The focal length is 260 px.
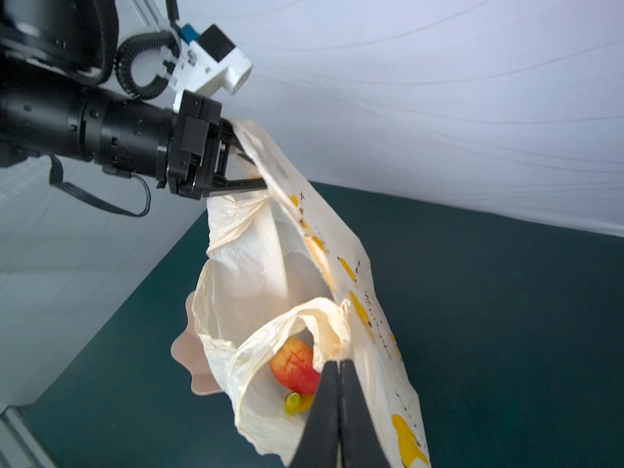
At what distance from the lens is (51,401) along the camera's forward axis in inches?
23.50

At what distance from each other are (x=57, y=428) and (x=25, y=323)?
199mm

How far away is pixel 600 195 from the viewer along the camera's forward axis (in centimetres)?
43.2

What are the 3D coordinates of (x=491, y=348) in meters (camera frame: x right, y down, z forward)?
(0.302, 0.179, 0.417)

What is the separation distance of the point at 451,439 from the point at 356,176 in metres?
0.553

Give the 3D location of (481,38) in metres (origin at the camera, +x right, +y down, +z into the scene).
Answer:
(0.253, -0.273, 0.361)

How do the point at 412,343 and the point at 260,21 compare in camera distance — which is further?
the point at 260,21

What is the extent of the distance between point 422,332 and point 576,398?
0.220 metres

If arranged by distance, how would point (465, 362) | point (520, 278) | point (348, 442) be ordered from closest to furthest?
point (348, 442), point (465, 362), point (520, 278)

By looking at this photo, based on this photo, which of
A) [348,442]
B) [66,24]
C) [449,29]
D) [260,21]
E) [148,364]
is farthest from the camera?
[148,364]

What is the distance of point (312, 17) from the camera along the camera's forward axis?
459 millimetres

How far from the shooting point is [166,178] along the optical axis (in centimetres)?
24.7

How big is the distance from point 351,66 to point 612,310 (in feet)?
1.989

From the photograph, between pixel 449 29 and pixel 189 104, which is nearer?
pixel 189 104

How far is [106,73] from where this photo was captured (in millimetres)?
210

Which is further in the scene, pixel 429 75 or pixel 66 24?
pixel 429 75

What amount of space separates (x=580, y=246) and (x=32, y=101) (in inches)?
30.76

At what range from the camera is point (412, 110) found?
0.496 metres

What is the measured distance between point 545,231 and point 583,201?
83 mm

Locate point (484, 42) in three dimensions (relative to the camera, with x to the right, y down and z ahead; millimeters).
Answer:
(260, -269, 362)

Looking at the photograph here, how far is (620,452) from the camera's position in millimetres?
308

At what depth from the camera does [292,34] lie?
50.2 cm

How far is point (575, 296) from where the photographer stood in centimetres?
42.3
